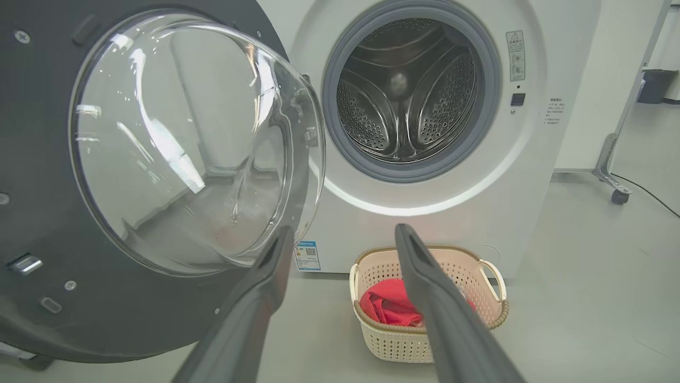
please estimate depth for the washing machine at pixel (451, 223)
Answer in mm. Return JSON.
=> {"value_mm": 560}
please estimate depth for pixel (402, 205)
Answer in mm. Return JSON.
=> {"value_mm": 572}
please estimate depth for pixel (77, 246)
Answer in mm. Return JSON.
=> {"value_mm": 176}
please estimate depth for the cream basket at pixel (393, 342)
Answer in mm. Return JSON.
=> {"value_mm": 416}
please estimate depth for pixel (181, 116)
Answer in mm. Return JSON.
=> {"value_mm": 225}
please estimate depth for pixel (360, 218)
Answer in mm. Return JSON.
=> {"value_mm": 587}
